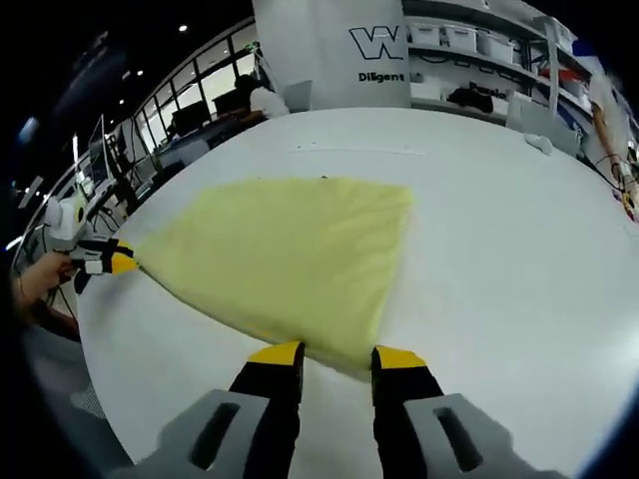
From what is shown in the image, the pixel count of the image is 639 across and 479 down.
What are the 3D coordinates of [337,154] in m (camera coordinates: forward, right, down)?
(0.364, 0.015, -0.175)

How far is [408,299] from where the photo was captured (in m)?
0.144

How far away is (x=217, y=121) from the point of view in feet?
5.796

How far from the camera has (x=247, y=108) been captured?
1.636 metres

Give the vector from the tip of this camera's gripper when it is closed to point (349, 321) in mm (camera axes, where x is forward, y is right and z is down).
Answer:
(0, 2, -9)

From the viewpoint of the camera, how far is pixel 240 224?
23.6 cm

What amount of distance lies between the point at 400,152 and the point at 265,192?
0.814ft

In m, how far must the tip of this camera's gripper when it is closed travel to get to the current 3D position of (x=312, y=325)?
0.023

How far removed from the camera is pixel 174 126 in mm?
1770

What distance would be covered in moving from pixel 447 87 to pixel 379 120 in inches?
65.21

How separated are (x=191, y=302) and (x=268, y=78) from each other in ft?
8.419

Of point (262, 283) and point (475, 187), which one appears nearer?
point (262, 283)

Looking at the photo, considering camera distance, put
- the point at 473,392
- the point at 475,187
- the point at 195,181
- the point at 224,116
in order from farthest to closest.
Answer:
the point at 224,116 > the point at 195,181 > the point at 475,187 > the point at 473,392

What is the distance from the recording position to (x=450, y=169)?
27.8 centimetres

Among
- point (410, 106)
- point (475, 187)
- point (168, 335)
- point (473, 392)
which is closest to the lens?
point (473, 392)

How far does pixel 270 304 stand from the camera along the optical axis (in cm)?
14.7

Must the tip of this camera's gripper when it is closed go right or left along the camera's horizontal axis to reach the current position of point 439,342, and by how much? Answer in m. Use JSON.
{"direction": "right", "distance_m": 0.062}

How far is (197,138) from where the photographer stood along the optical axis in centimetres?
159.7

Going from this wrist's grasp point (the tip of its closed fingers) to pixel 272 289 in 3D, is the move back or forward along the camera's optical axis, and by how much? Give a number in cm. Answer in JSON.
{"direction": "forward", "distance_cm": 2.9}

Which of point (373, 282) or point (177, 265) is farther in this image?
point (177, 265)

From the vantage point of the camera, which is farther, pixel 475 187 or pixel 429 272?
pixel 475 187

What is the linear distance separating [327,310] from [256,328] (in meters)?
0.056

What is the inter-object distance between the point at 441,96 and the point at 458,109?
205 mm

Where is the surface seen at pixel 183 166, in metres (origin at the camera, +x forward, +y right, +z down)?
(1.842, -1.672, -0.940)

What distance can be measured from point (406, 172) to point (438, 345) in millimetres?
245

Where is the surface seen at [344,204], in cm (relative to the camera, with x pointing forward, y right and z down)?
(22.5, 1.7, -4.8)

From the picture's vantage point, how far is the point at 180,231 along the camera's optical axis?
25.8 centimetres
